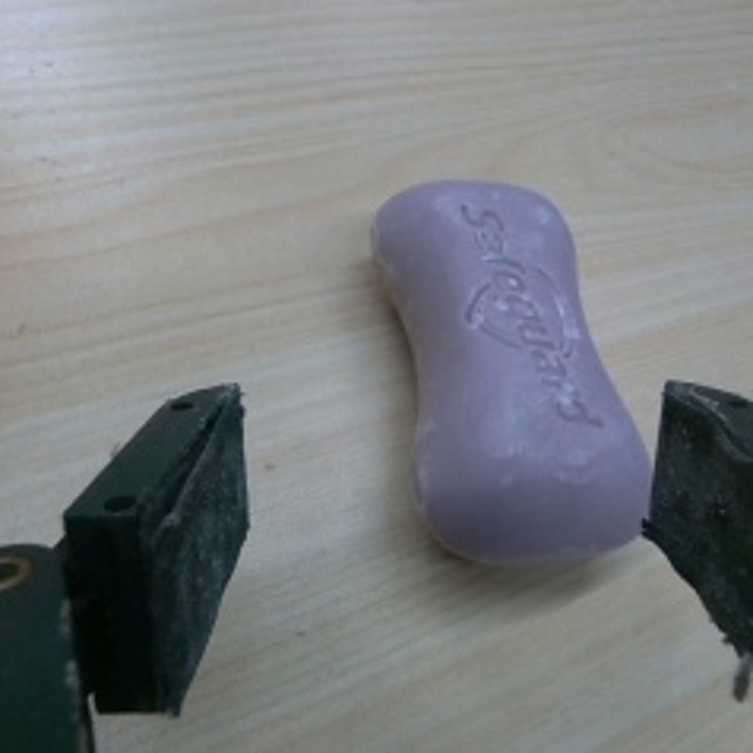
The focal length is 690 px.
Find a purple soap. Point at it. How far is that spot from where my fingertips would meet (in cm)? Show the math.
Where the fingertips would meet: pixel (457, 425), depth: about 11.4 cm
Purple soap: pixel (529, 450), depth: about 13.0 cm
Ahead = object depth - fingertip depth = 13.0 - 11.4 = 1.6 cm
Right of the fingertips: about 1.5 cm
Down from the fingertips: about 0.6 cm
Total distance = sqrt(ahead^2 + right^2 + down^2) = sqrt(1.6^2 + 1.5^2 + 0.6^2) = 2.3 cm
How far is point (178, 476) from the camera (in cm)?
7.6
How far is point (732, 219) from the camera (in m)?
0.23
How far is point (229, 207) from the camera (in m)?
0.18
